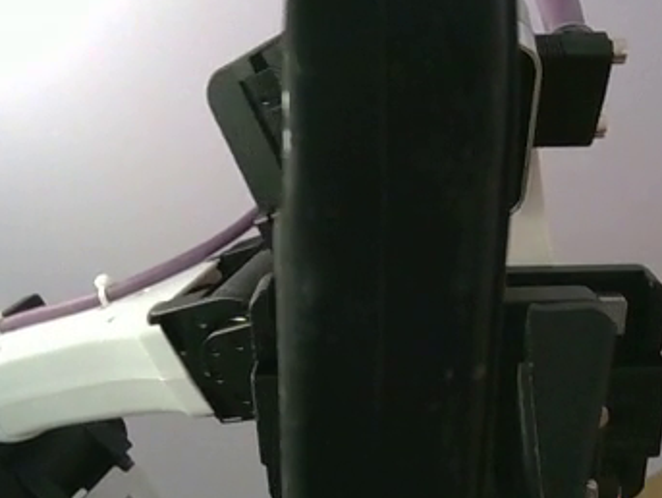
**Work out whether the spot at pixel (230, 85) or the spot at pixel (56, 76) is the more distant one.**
The spot at pixel (56, 76)

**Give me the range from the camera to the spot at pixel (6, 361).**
About 15.5 inches

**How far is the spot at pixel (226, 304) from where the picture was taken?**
About 11.6 inches

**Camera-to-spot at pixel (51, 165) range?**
About 29.0 inches

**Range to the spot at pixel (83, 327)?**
About 14.4 inches

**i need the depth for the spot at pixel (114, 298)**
About 14.8 inches

